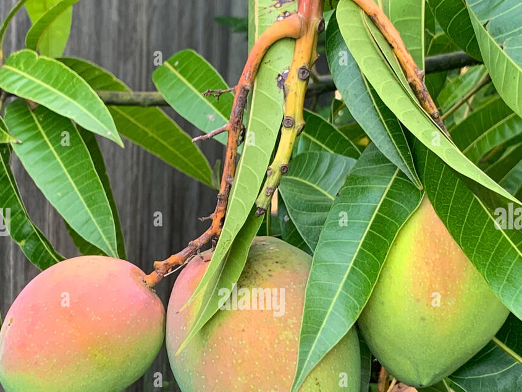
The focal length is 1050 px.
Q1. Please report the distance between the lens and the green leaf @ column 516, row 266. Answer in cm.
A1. In camera coordinates, the green leaf @ column 516, row 266 has a depth of 49.8 centimetres.

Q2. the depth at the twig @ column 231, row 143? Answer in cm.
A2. Measured from the camera, the twig @ column 231, row 143 is 51.7 centimetres away.

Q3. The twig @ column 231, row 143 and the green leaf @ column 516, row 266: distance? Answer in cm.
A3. The actual distance between the twig @ column 231, row 143 and the green leaf @ column 516, row 266 is close to 15.0 centimetres.

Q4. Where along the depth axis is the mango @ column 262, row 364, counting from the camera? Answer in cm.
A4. The estimated depth of the mango @ column 262, row 364 from the camera is 53.5 centimetres.

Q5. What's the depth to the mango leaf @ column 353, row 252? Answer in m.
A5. From the viewpoint of this photo, the mango leaf @ column 353, row 252 is 0.520 metres away.

